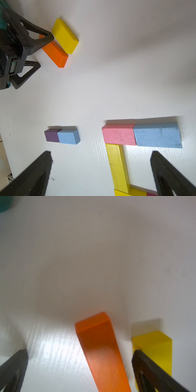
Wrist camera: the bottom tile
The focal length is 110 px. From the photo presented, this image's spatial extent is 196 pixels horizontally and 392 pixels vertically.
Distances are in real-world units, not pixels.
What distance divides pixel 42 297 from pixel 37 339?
1.42 inches

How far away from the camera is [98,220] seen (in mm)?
80

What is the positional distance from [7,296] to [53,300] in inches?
1.36

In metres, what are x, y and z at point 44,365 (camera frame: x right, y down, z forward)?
(-0.050, 0.062, 0.095)

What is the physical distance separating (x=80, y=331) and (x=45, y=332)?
0.107 ft

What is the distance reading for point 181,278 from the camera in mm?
111

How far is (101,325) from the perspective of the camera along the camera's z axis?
86 millimetres

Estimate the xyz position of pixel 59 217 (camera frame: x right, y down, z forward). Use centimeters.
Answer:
(-2.7, -5.0, 7.2)

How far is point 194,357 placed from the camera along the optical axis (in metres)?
0.143

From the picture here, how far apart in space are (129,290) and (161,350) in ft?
0.191

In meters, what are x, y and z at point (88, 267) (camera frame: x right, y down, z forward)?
(-0.008, -0.020, 0.085)

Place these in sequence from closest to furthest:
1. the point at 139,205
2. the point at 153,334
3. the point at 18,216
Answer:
1. the point at 18,216
2. the point at 139,205
3. the point at 153,334

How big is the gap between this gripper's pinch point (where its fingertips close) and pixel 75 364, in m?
0.018

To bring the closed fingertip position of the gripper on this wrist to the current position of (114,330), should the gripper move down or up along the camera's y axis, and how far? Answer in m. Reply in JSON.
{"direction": "up", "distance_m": 0.018}

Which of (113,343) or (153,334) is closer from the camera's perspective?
(113,343)

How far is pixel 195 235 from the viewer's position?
4.10 inches

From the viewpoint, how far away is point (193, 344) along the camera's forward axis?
13.7cm

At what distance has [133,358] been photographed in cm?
10.3

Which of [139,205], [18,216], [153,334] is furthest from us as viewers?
[153,334]

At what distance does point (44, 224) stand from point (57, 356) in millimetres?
103

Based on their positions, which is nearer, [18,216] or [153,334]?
[18,216]

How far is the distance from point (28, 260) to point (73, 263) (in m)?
0.033

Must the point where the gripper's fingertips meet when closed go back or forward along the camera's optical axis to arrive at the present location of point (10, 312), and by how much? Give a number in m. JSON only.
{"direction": "back", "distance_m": 0.018}

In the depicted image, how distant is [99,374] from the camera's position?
0.313 feet

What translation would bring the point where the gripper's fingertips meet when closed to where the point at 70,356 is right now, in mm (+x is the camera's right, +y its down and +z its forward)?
(-10, 5, 6)

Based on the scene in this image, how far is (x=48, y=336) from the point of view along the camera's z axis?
8.9 cm

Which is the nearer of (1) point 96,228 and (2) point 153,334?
(1) point 96,228
